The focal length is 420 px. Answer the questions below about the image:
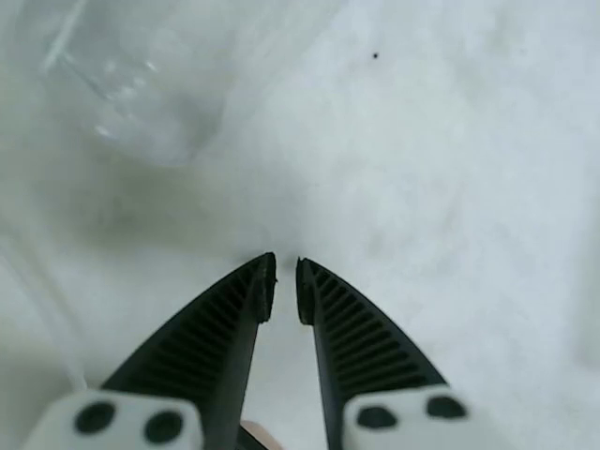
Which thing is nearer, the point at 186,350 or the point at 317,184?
the point at 186,350

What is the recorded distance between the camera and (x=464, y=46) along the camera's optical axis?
0.359 ft

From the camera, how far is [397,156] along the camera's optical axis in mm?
123

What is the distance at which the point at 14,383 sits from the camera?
0.167 meters

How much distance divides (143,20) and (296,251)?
0.255ft

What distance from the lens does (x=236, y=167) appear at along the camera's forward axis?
12.6cm

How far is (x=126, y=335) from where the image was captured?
154 mm

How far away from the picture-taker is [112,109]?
4.68 inches

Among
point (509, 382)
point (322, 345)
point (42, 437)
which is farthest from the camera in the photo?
point (509, 382)

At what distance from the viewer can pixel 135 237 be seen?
13.7 centimetres

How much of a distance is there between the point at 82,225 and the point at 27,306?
0.042 meters

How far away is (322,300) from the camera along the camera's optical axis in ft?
0.362

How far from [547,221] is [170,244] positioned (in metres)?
0.118

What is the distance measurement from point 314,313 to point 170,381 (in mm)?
42

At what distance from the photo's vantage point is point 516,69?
0.366ft

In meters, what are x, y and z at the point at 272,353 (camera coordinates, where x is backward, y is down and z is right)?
(-0.156, 0.047, -0.013)

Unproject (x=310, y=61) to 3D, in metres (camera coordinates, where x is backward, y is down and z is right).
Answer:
(-0.112, -0.043, 0.001)

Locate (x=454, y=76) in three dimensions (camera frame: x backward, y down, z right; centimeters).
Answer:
(-11.3, -4.0, 3.9)

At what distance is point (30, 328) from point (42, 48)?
0.100 m

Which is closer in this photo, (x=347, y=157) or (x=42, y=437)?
(x=42, y=437)

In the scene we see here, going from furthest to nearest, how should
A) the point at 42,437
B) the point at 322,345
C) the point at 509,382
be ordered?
1. the point at 509,382
2. the point at 322,345
3. the point at 42,437

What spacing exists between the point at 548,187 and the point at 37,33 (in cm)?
14.8

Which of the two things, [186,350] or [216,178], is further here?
[216,178]
